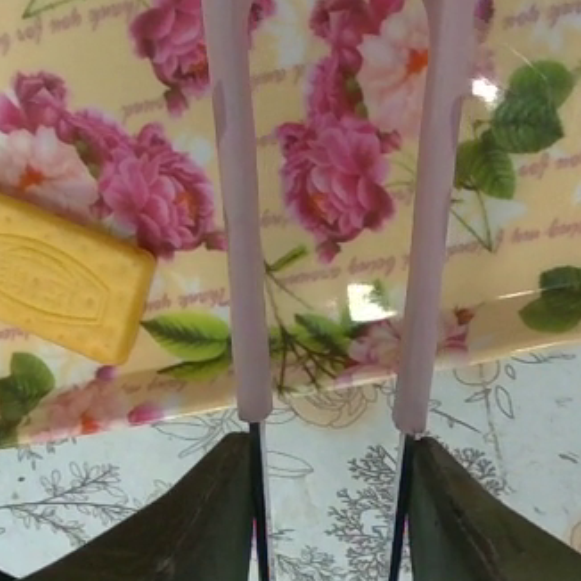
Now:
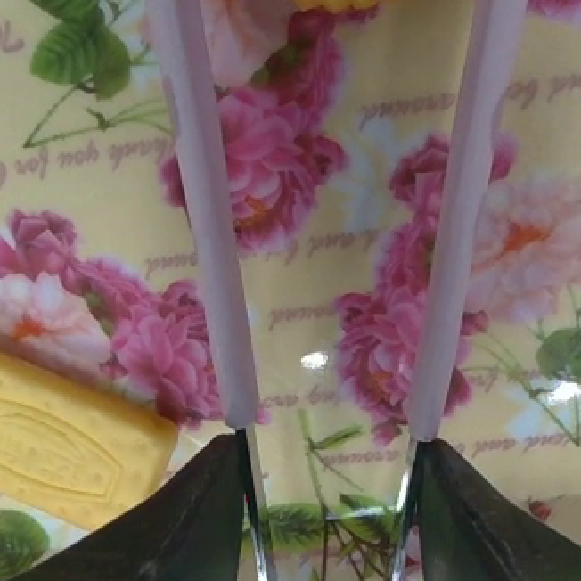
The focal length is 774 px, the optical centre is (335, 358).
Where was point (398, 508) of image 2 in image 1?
[343, 326]
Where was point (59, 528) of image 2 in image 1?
[62, 363]
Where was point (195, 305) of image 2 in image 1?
[163, 144]
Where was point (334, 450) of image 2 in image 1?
[285, 271]
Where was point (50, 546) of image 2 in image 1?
[55, 386]
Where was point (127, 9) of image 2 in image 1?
out of view
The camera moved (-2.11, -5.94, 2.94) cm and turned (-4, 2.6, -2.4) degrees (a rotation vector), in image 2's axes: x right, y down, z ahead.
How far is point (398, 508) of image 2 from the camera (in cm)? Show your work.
Same point in image 1: (343, 326)
Lens distortion: small
Without the rotation = (343, 326) rotated by (4, -2.6, 2.4) degrees = (310, 271)
Disparity in y = 271 - 508 = -237 px
Pixels from centre = 271 - 358 = -87 px
Depth = (focal length * move down - pixels from centre * move ahead) / disparity = (774 * (-5.94) - (-87) * 2.94) / (-237) = (-4597.56 - (-255.78)) / (-237) = -4341.78 / (-237) = 18.3 cm
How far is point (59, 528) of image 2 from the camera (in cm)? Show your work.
Same point in image 1: (62, 363)
Lens distortion: small
Without the rotation = (62, 363) rotated by (4, -2.6, 2.4) degrees = (22, 296)
Disparity in y = 296 - 528 = -232 px
Pixels from centre = 296 - 358 = -62 px
Depth = (focal length * move down - pixels from centre * move ahead) / disparity = (774 * (-5.94) - (-62) * 2.94) / (-232) = (-4597.56 - (-182.28)) / (-232) = -4415.28 / (-232) = 19.0 cm
